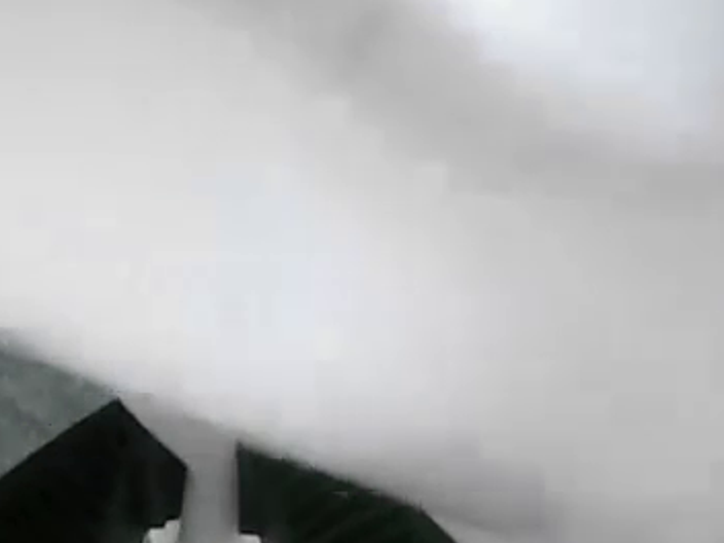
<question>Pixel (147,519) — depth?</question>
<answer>11.1 centimeters</answer>
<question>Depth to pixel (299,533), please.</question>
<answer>10.3 centimeters</answer>
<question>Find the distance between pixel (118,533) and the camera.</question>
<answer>10.3 centimeters</answer>
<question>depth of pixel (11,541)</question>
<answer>9.5 centimeters</answer>
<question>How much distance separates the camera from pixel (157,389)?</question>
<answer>11.7 centimeters</answer>
